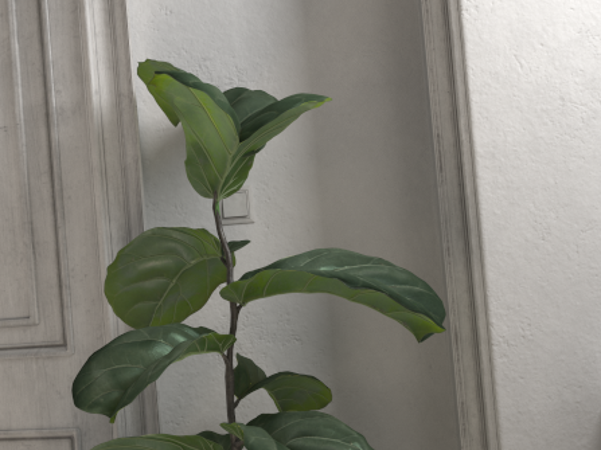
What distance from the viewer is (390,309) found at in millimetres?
2077

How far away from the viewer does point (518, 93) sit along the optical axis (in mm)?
2208

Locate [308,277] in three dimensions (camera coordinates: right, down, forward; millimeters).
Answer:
(13, 91, 2074)

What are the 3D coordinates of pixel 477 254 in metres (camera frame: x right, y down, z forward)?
(0.32, 0.05, 2.20)

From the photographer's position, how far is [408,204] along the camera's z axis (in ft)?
8.37

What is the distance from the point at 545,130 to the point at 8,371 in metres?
1.24

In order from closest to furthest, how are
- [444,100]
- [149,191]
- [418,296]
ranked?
[418,296], [444,100], [149,191]

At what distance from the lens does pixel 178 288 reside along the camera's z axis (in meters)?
2.38

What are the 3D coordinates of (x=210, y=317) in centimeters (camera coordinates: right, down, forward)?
(-19, 20, 250)

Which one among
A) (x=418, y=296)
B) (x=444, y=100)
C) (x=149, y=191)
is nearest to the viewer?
(x=418, y=296)

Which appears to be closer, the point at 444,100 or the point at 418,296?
the point at 418,296

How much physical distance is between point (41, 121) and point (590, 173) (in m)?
1.16

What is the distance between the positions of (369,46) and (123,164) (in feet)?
1.91

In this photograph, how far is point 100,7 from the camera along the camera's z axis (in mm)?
2507

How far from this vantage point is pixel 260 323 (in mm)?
2511

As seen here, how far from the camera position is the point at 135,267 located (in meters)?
2.33

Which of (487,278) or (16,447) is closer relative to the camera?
(487,278)

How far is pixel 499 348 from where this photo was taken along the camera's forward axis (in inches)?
85.9

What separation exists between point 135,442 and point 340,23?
1.00m

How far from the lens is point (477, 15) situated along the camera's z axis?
221 centimetres

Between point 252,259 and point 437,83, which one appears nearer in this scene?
point 437,83

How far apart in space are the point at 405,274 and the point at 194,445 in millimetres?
488

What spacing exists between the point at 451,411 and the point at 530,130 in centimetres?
66
